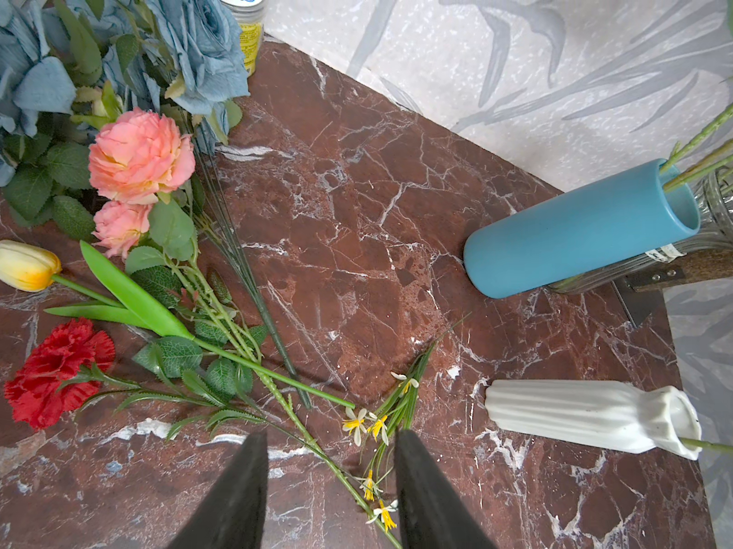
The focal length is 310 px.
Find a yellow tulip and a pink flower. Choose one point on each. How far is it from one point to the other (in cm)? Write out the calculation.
Yellow tulip: at (20, 264), depth ≈ 23.6 cm
Pink flower: at (143, 163), depth ≈ 21.2 cm
Offset across the image ≈ 12.7 cm
Depth offset = 23.6 − 21.2 = 2.4 cm
Distance = √(offset across the image² + depth offset²) = √(12.7² + 2.4²) = 12.9 cm
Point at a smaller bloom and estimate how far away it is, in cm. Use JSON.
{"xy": [353, 424], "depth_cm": 31.5}
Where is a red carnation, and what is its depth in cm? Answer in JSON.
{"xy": [73, 347], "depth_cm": 21.8}
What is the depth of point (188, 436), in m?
0.275
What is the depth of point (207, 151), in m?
0.344
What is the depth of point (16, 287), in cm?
24.4
